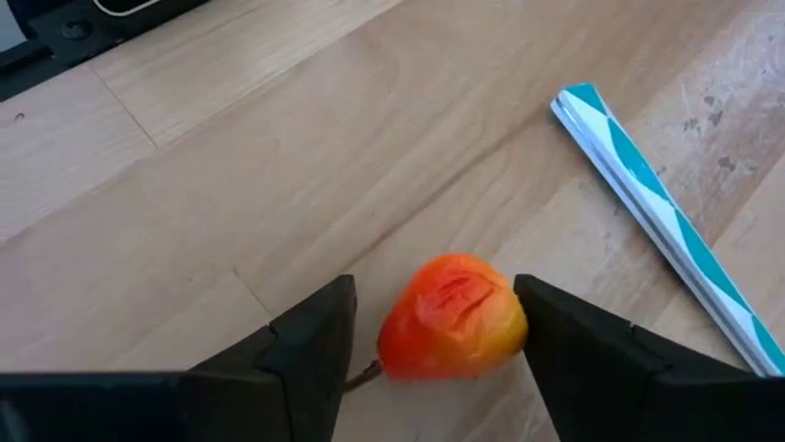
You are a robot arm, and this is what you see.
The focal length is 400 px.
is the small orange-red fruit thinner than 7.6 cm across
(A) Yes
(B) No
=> (A) Yes
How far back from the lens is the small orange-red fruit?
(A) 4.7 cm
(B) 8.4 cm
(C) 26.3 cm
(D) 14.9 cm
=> (B) 8.4 cm
